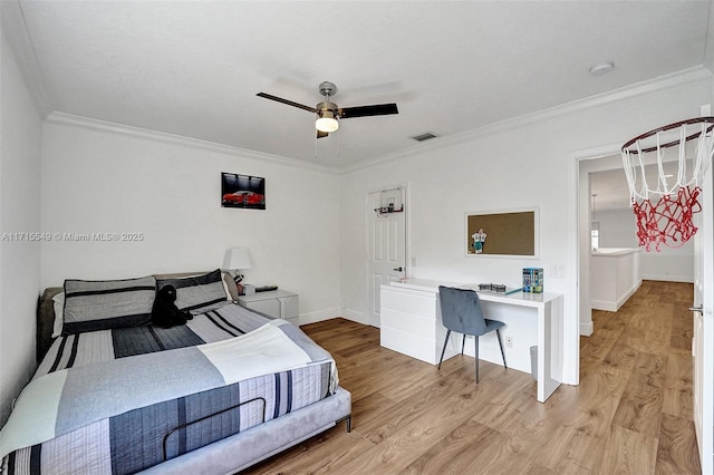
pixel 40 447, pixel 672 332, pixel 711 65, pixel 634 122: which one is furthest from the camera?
pixel 672 332

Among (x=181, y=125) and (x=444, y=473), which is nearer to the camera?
(x=444, y=473)

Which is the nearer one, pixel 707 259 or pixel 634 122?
pixel 707 259

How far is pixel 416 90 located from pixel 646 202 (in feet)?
5.69

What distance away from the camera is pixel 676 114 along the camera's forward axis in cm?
246

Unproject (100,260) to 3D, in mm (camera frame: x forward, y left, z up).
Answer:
(3332, 2628, -235)

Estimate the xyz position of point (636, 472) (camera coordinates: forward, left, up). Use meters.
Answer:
(1.85, -1.59, -1.34)

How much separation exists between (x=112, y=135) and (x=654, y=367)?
603 centimetres

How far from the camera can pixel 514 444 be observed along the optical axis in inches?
83.6

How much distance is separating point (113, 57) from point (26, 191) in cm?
122

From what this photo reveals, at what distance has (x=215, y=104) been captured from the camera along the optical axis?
2.88 meters

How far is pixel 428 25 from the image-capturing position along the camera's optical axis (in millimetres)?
1841

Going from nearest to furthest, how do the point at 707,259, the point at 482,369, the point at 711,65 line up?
the point at 707,259 < the point at 711,65 < the point at 482,369

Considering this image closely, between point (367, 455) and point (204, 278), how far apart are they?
8.31 ft

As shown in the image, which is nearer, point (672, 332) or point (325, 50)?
point (325, 50)

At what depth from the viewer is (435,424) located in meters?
2.35

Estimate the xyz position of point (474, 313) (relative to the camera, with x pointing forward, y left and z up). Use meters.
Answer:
(3.02, -1.10, -0.71)

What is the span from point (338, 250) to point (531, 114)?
3362 mm

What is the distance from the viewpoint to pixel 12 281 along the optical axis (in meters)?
1.99

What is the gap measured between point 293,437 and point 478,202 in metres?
2.91

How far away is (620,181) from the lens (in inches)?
229

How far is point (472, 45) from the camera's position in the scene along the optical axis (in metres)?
2.03

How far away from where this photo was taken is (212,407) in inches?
68.4
